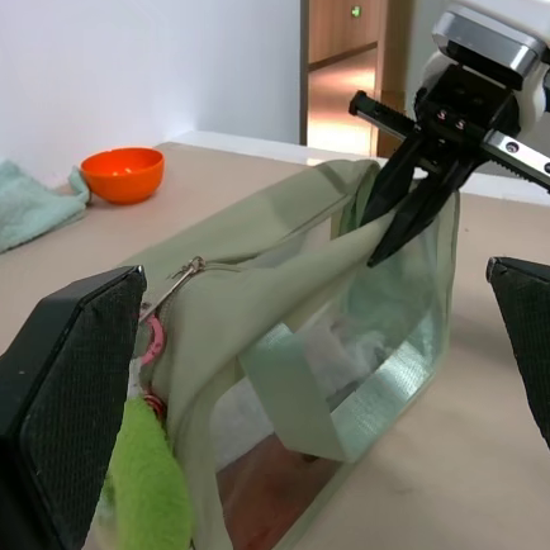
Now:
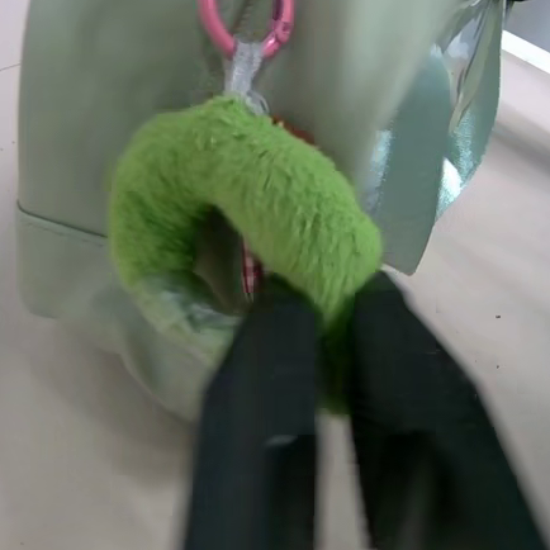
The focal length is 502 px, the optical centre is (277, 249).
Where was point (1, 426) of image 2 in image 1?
out of view
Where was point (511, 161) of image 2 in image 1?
out of view
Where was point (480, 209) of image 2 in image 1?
out of view
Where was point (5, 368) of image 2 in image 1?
out of view
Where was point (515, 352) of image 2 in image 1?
out of view
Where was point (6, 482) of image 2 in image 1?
out of view
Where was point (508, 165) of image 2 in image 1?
out of view
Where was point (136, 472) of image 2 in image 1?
out of view
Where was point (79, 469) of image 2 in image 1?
out of view
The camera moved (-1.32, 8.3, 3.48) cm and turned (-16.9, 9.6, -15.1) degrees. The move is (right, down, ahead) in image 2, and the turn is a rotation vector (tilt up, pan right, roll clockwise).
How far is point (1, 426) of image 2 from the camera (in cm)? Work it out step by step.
In image 1: out of view, so can't triangulate
Depth ≈ 16.2 cm
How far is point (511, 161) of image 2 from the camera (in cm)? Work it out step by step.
In image 1: out of view, so can't triangulate
Depth ≈ 40.3 cm
